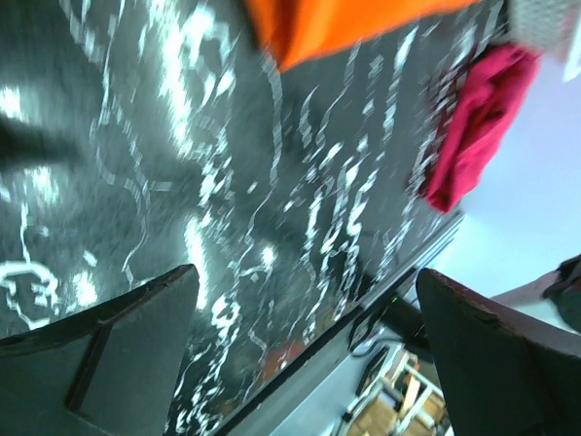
Estimate the camera's range to the orange cloth at (304, 23). Round it. Somewhere near 17 cm.
does the gripper's pointing line pass within 3 cm of the orange cloth at (304, 23)
Write 1 for yes and 0 for no. 0
